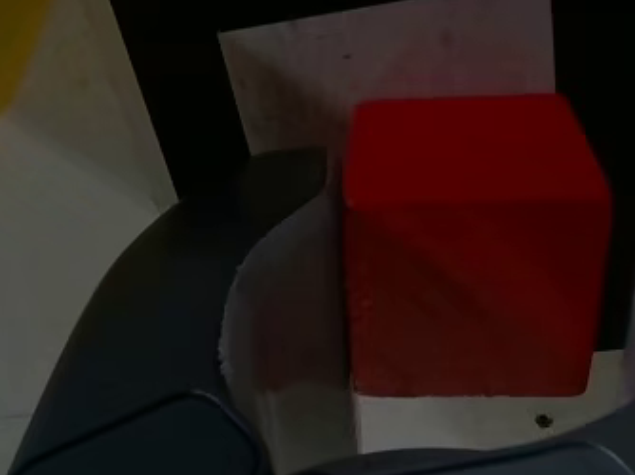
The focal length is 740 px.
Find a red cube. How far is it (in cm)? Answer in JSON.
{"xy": [480, 206], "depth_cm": 10.8}
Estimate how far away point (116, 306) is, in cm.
8.5
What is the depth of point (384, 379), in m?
0.122
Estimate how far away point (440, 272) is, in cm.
11.3
